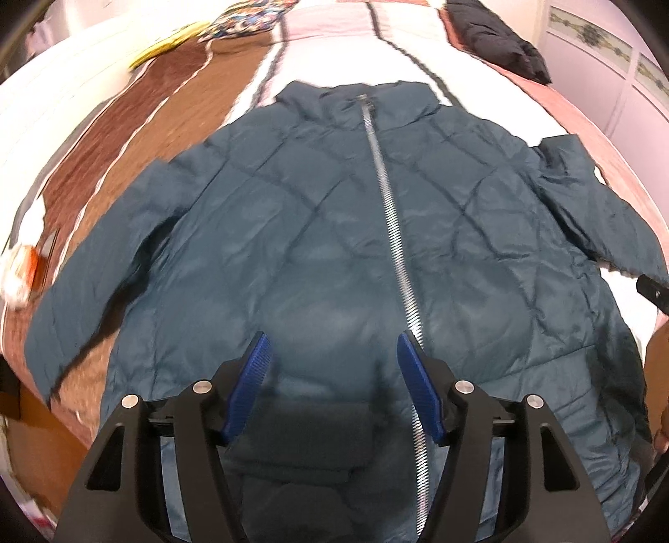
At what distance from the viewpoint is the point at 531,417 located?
0.172 feet

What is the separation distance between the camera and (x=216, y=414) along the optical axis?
2.59 inches

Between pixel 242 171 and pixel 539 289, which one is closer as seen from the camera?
pixel 539 289

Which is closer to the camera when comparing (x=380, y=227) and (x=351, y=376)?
(x=351, y=376)

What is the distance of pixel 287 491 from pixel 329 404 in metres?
0.07

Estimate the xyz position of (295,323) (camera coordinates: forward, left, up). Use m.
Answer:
(0.175, 0.024, -0.032)

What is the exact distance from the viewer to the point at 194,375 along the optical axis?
0.16 metres

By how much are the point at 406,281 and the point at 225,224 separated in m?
0.16

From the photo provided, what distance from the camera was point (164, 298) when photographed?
19.1cm

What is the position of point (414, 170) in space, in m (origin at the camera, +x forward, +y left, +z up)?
(0.247, -0.086, 0.110)

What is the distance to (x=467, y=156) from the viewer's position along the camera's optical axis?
0.26 metres

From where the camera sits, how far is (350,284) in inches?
7.41

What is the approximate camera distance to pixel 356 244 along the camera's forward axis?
20.5 centimetres

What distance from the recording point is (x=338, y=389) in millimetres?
157

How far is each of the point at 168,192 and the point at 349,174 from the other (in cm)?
18.9

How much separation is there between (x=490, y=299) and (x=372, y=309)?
0.323 feet

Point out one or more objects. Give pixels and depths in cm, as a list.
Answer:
- jacket (335, 259): 19.8 cm

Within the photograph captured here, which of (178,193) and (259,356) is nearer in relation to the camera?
(259,356)
